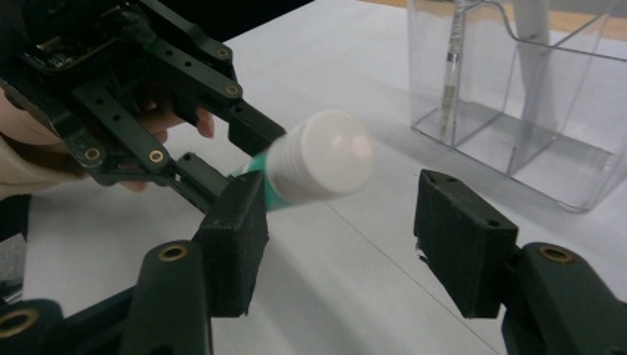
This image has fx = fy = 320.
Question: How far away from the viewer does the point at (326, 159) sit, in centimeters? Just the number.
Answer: 9.2

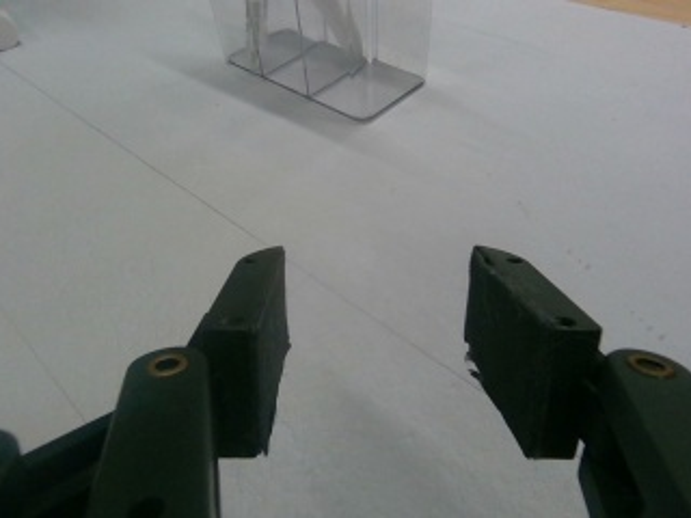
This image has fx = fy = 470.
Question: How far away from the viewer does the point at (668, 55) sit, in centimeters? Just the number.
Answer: 28.3

